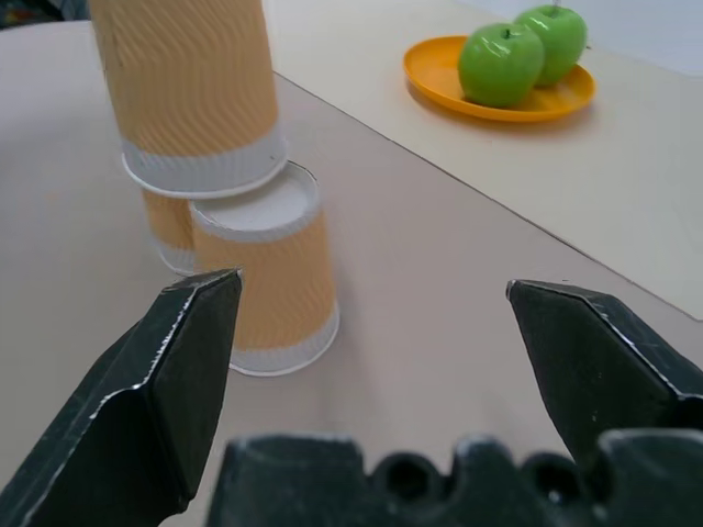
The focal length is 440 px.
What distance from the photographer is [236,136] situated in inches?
6.85

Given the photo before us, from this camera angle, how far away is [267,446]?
0.168 feet

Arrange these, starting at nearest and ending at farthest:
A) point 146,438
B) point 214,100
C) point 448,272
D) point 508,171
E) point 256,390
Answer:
point 146,438 → point 214,100 → point 256,390 → point 448,272 → point 508,171

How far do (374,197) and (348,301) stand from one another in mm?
109

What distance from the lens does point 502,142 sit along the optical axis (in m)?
0.400

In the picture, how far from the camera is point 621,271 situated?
28.5 centimetres

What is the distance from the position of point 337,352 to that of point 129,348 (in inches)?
6.87

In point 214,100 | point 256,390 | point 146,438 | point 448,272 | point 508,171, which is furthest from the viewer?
point 508,171

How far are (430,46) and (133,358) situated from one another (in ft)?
1.774

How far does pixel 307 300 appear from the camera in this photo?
0.199m

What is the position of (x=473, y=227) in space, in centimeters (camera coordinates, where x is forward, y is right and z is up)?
(31.2, 9.3, 2.5)

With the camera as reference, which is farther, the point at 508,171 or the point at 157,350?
the point at 508,171

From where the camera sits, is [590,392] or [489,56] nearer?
[590,392]

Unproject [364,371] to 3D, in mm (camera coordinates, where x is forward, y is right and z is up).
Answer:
(223, 10, -57)

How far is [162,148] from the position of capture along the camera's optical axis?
0.173 metres

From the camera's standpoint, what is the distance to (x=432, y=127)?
415 millimetres

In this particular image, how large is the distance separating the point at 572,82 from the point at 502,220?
24.3 cm

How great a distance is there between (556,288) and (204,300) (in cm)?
6.8

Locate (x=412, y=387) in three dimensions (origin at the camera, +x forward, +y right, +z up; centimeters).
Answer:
(21.7, 3.4, -6.3)

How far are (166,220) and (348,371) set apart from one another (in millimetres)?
125

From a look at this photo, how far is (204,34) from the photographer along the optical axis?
0.483ft

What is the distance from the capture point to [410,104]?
45.0cm

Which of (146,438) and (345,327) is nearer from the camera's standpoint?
(146,438)
